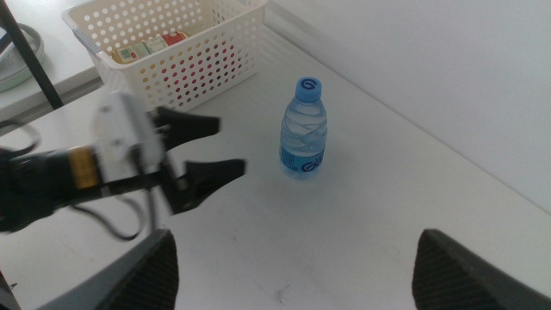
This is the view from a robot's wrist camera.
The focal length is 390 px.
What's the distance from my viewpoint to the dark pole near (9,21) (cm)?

Around 54.1 cm.

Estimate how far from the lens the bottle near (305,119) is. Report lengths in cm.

Estimated at 49.3 cm.

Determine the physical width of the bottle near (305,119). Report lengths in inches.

Around 2.4 in, I'd say.

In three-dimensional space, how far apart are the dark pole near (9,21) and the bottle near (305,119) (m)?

That's roughly 0.434 m.

